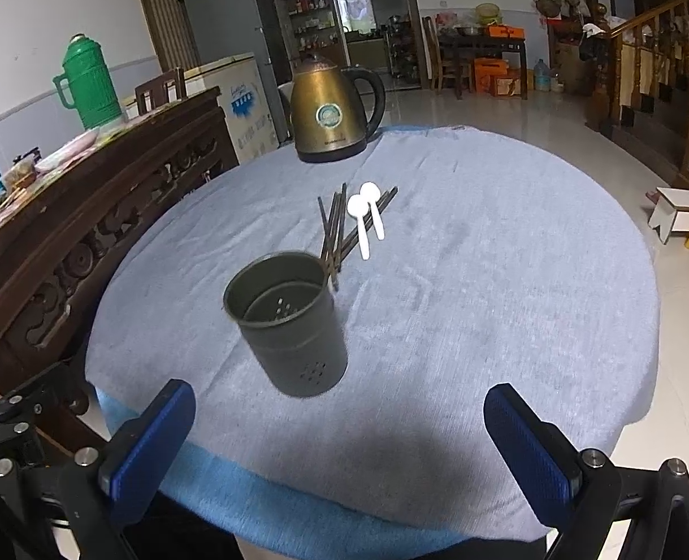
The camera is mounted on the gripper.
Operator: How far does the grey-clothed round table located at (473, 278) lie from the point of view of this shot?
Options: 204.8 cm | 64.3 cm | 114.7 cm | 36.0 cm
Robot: 36.0 cm
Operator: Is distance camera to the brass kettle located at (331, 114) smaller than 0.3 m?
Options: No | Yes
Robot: No
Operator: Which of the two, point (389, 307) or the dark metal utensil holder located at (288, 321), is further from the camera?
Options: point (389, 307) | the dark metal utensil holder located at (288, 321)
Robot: point (389, 307)
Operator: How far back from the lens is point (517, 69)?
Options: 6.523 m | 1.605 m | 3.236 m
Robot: 3.236 m
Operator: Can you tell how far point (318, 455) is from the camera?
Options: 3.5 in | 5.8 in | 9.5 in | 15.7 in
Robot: 9.5 in
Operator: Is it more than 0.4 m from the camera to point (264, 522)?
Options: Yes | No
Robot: No
